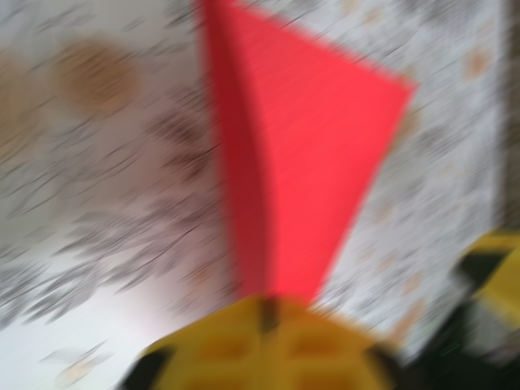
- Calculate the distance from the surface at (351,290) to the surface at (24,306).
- Looks like 21.3 cm.
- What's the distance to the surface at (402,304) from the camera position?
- I'd estimate 31.7 cm.
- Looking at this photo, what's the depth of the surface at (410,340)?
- Around 33.9 cm.
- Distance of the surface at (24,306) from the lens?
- The camera is 11.2 cm from the surface at (24,306).
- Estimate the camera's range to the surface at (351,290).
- The depth is 25.2 cm.
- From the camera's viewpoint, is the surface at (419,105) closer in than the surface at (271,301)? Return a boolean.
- false
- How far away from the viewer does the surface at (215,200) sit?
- Roughly 16.0 cm from the viewpoint.
